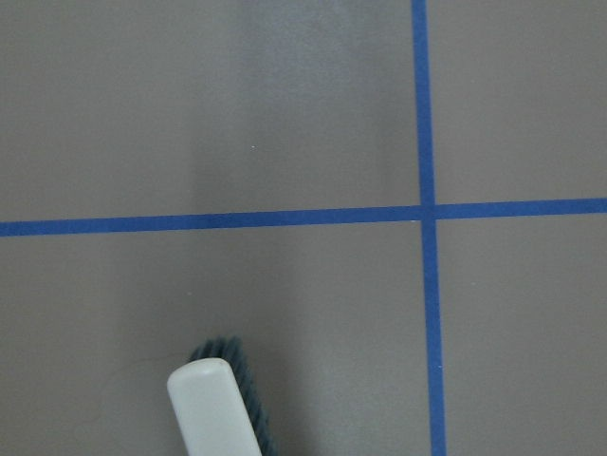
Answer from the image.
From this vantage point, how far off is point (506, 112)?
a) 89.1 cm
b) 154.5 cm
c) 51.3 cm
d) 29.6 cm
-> d
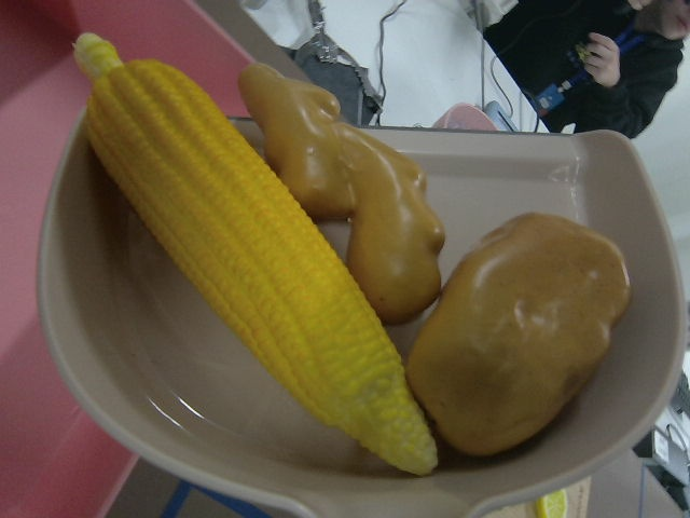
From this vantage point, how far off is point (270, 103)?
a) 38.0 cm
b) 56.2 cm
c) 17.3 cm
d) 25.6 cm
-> c
